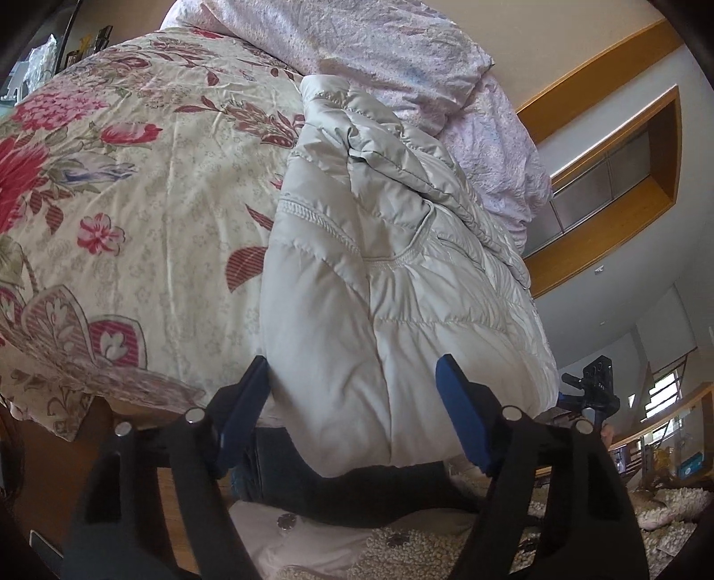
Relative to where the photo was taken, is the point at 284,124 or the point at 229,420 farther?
the point at 284,124

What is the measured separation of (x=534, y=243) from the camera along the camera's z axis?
5.334ft

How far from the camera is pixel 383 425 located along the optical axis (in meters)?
0.112

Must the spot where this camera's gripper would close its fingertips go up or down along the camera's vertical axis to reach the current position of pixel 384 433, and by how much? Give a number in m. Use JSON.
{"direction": "down", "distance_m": 0.029}

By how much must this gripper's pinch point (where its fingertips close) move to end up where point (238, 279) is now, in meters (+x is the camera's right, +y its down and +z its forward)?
(-0.060, -0.041, 0.002)

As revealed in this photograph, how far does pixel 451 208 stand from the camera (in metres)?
0.317

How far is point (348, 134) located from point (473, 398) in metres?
0.237

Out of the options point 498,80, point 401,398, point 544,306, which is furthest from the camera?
point 544,306

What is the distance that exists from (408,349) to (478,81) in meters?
0.709

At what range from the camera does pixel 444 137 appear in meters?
0.555

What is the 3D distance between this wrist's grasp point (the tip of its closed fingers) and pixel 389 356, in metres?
0.018

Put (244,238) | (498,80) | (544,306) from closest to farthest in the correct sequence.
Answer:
(244,238)
(498,80)
(544,306)

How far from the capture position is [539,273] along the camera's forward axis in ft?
5.337

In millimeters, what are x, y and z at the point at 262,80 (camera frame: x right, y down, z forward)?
(-123, -278, 267)

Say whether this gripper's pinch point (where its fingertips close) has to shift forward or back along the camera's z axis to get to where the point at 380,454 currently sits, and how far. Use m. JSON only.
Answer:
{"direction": "back", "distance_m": 0.022}

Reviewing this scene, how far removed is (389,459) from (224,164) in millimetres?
204

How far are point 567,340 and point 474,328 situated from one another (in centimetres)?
348.6

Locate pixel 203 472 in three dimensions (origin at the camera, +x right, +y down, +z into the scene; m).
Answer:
(-0.038, 0.045, 0.049)

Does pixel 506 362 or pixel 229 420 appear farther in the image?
pixel 506 362

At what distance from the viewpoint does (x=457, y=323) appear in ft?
0.611

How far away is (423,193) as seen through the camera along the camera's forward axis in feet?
0.946

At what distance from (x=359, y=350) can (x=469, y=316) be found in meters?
0.115

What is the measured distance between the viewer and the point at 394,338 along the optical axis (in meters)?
0.145

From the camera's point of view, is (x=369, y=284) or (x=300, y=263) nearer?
(x=300, y=263)

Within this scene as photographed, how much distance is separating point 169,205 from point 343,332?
0.116 meters

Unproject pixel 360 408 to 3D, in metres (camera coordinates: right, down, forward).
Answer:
(0.002, 0.049, 0.109)

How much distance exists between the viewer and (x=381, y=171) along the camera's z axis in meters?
0.251
